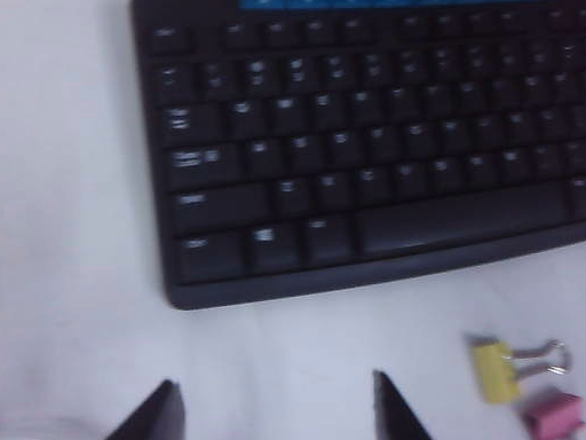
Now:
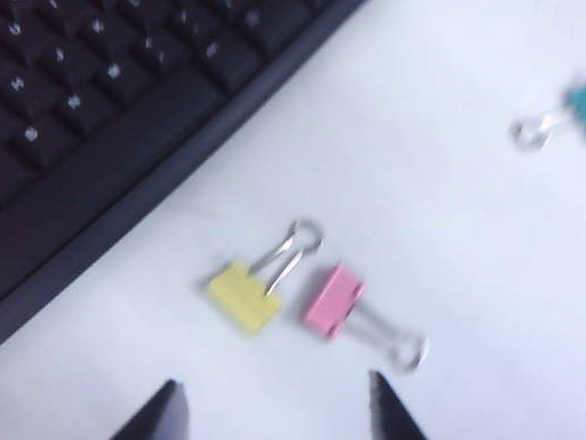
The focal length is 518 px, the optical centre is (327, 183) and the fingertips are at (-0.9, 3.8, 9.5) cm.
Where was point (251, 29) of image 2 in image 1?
out of view
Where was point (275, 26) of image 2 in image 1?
out of view
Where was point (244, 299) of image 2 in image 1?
[493, 373]
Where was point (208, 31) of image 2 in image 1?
[580, 167]
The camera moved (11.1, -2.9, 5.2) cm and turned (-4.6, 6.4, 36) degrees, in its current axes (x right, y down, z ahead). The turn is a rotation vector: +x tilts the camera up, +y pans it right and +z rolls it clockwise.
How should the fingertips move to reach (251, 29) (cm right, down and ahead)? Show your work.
Match in image 1: out of view, so can't triangulate
Depth by eye ~ 21.5 cm
Right of the camera = (x - centre x) * depth / focal length = (251 - 327) * 21.5 / 518 = -3.2 cm
Down from the camera = (y - centre y) * depth / focal length = (29 - 183) * 21.5 / 518 = -6.4 cm
Offset = (right, down, depth) - fingertips = (-3.2, -6.4, 21.5) - (-0.9, 3.8, 9.5) = (-2.3, -10.2, 12.0) cm
Between the fingers? no
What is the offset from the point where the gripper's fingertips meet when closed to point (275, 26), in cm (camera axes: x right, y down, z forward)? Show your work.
Match in image 1: out of view, so can't triangulate
Depth by eye ~ 21.8 cm
Right of the camera = (x - centre x) * depth / focal length = (275 - 327) * 21.8 / 518 = -2.2 cm
Down from the camera = (y - centre y) * depth / focal length = (26 - 183) * 21.8 / 518 = -6.6 cm
Offset = (right, down, depth) - fingertips = (-2.2, -6.6, 21.8) - (-0.9, 3.8, 9.5) = (-1.3, -10.4, 12.3) cm
Between the fingers? no
